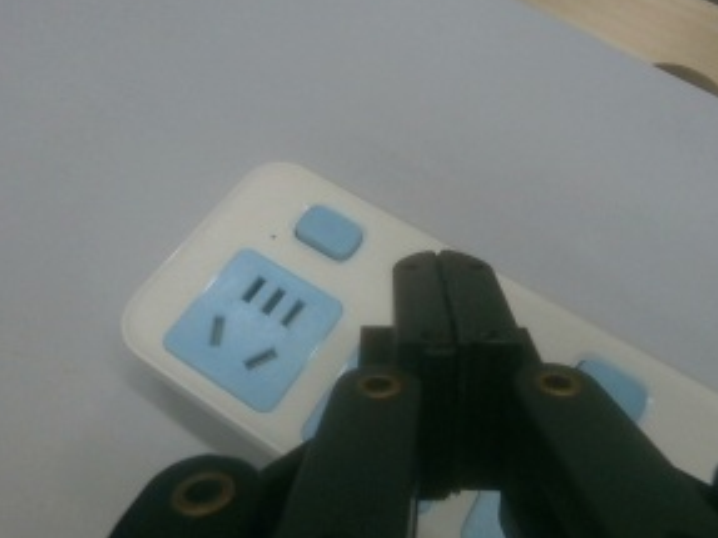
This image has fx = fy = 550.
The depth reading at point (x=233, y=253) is fifteen centimetres.
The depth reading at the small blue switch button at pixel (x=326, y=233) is fifteen centimetres.
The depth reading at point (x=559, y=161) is twenty-one centimetres.
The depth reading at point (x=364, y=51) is twenty-three centimetres.
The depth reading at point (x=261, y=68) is twenty-two centimetres.
